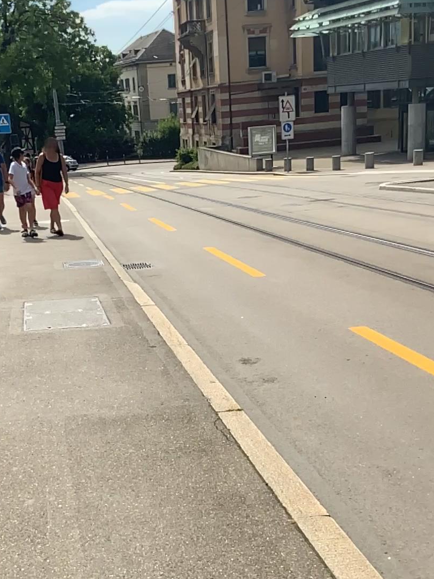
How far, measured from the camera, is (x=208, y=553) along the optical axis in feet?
9.95

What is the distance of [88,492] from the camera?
11.8 feet

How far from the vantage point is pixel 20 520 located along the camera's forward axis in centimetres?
332

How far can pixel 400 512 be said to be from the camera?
11.5 ft

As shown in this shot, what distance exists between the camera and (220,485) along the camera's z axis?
3.66 m

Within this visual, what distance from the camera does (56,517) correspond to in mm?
3359

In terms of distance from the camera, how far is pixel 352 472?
3.87 metres
